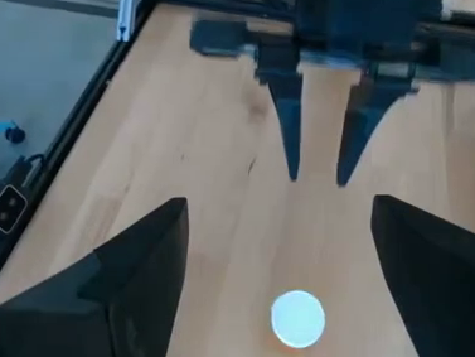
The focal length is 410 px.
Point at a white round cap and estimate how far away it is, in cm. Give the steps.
Pixel: (296, 310)
Edges: (271, 319), (324, 319)
Apparent size = 324 - 271 = 53 px
Actual size ≈ 4.6 cm
Depth = focal length · actual size / apparent size = 410 · 4.6 / 53 = 35.6 cm
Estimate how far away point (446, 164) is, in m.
0.518
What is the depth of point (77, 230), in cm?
46.8
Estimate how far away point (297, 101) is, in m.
0.258
